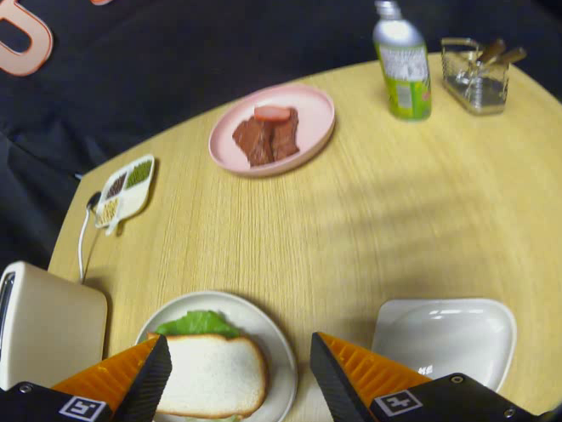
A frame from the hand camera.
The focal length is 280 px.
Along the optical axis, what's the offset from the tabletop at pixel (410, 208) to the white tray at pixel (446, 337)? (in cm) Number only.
-9.4

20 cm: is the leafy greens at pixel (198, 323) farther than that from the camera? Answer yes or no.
yes

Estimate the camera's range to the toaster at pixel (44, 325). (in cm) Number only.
22.5

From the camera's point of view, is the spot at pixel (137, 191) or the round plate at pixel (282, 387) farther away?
spot at pixel (137, 191)

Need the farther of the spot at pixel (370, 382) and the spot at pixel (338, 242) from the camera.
spot at pixel (338, 242)

